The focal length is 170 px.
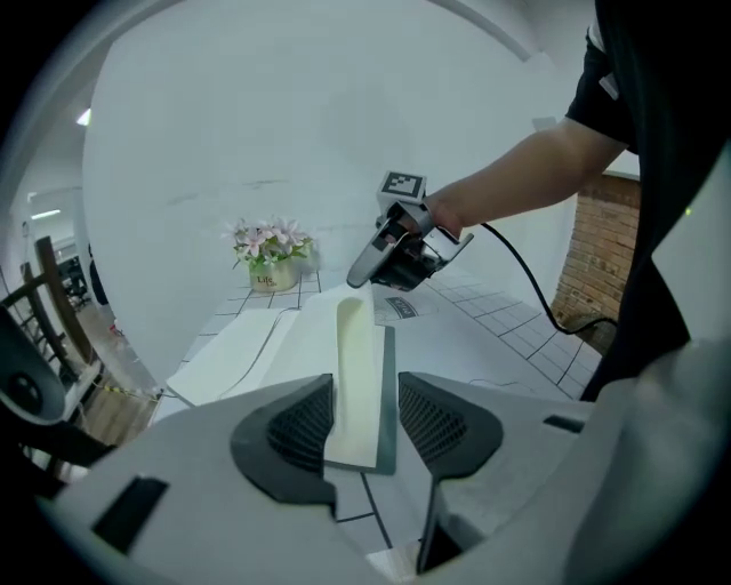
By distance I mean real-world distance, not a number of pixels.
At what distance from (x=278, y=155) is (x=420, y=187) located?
469mm

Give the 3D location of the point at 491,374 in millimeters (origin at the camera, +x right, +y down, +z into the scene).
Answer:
(182, 124, 208)

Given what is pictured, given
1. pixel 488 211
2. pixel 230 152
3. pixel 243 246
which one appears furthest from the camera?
pixel 230 152

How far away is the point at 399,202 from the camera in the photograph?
0.707ft

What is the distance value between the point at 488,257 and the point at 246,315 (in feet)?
3.27

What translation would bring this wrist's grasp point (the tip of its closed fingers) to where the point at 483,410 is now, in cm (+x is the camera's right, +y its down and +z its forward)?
(3.6, -0.7, -5.9)

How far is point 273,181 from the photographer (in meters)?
0.43

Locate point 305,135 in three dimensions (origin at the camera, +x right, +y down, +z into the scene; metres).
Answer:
(-0.188, -0.468, 0.399)

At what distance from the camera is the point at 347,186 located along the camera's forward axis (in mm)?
498

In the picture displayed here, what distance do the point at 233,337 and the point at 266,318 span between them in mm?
74

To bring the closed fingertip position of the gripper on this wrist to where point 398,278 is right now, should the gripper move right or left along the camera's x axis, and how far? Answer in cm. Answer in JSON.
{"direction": "right", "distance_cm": 3.8}

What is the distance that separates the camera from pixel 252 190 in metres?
0.43

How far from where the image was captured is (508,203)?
0.19m

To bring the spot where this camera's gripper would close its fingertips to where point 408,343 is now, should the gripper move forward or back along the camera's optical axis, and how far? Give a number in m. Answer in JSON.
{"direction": "forward", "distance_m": 0.163}

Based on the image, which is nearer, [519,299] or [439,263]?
[439,263]

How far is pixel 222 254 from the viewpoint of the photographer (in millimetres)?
469

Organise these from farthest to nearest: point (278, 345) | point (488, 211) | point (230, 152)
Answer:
point (230, 152), point (278, 345), point (488, 211)

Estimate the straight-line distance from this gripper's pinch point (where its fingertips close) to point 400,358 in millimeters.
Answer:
147

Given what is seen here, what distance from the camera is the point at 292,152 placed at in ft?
1.36

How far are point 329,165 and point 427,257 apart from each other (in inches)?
18.03

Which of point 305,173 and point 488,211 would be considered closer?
point 488,211

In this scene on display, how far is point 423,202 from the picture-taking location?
210 mm

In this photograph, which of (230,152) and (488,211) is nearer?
(488,211)

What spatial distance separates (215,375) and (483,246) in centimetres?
100.1

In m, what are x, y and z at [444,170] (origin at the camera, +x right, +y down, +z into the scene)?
(0.290, -0.452, 0.544)

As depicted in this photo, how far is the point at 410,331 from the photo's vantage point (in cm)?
30.0

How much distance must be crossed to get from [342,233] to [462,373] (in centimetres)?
50.7
